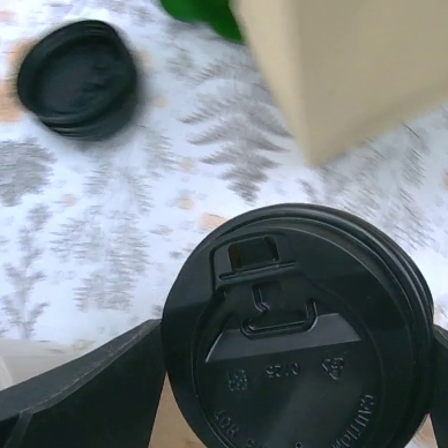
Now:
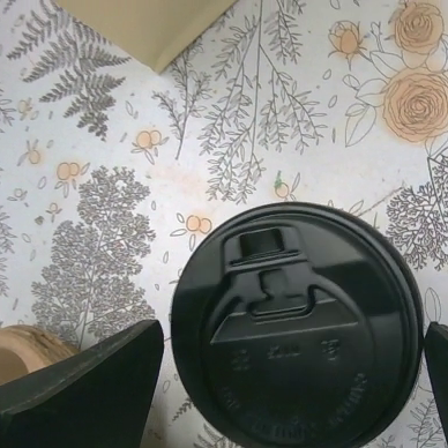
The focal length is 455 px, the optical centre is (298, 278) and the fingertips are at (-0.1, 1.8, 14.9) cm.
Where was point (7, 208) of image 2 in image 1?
[149, 239]
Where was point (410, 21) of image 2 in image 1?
out of view
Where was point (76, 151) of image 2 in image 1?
[224, 208]
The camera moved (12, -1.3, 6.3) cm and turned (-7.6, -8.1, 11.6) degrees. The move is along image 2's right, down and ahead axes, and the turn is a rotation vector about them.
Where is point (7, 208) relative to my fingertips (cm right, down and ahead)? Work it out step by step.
In image 1: (149, 239)
Lens distortion: small
With the camera's turn undone = (149, 239) rotated by (7.6, 8.1, -11.6) degrees = (205, 204)
Parallax in x = 205 − 7 = 198 px
Pixels from centre = 205 − 298 = -93 px
Depth = (focal length × move right − pixels from centre × move ahead) ÷ parallax = (455 × 12 − (-93) × 6.3) ÷ 198 = (5460 − (-585.9)) ÷ 198 = 6045.9 ÷ 198 = 30.5 cm
Right of the camera ≈ -19.7 cm
Down from the camera ≈ -4.8 cm
Offset = (right, down, depth) − fingertips = (-19.7, -4.8, 30.5) − (-0.1, 1.8, 14.9) = (-19.6, -6.6, 15.6) cm
Is that point where the fingertips would close? no
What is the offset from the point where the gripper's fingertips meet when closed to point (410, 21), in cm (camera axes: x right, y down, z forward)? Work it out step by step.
In image 1: out of view, so can't triangulate
Estimated depth ≈ 24.4 cm
Right of the camera ≈ 6.1 cm
Down from the camera ≈ -14.0 cm
Offset = (right, down, depth) − fingertips = (6.1, -14.0, 24.4) − (-0.1, 1.8, 14.9) = (6.2, -15.8, 9.5) cm
Is that point where the fingertips would close? no
